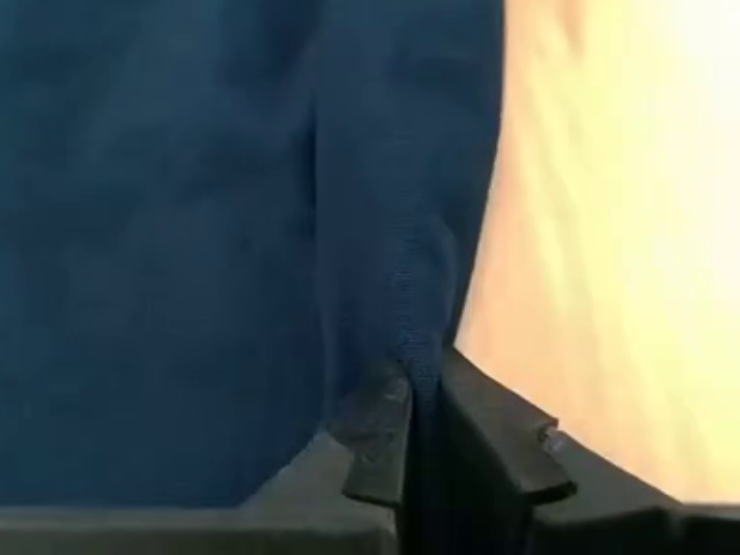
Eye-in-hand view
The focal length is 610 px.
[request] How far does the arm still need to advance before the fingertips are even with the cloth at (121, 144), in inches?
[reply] 1.7 inches
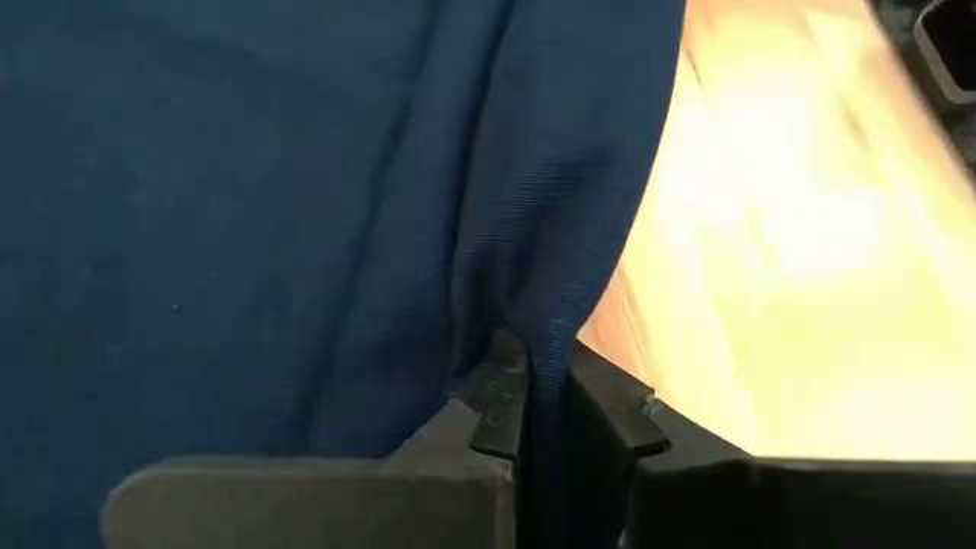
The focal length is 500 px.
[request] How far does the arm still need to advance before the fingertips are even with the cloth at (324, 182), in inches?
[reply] 1.2 inches
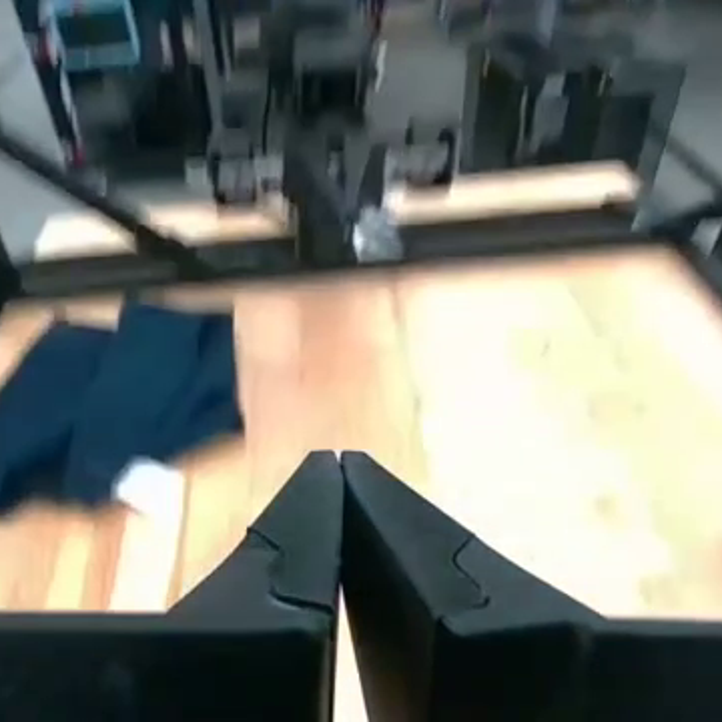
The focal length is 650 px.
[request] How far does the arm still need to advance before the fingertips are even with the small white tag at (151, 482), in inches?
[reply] 13.6 inches
